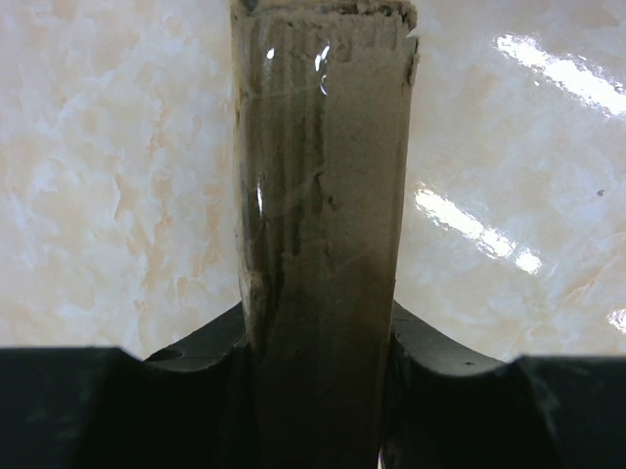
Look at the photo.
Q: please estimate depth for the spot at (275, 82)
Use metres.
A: 0.068 m
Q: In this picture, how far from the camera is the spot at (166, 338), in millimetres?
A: 249 mm
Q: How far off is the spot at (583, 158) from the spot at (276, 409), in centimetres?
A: 18.3 cm
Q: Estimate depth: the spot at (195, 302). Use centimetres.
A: 23.8 cm
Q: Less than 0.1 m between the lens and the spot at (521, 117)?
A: no
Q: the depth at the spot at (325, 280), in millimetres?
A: 79 mm
